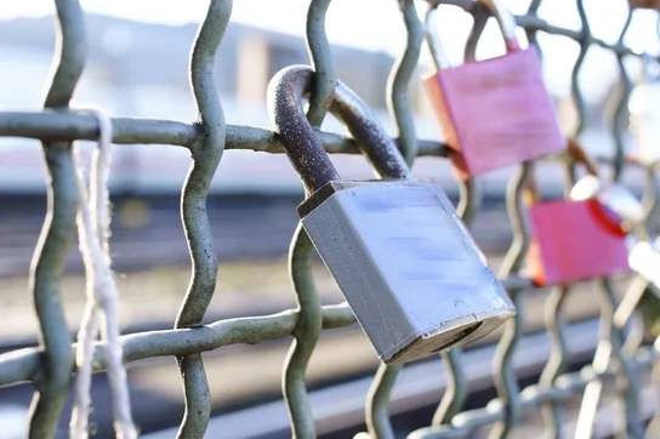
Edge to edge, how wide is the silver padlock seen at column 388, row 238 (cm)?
about 3 cm
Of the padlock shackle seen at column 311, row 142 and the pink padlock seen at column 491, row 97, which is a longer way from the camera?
the pink padlock
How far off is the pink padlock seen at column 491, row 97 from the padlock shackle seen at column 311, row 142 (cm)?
about 8 cm
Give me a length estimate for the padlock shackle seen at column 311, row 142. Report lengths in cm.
about 4 cm
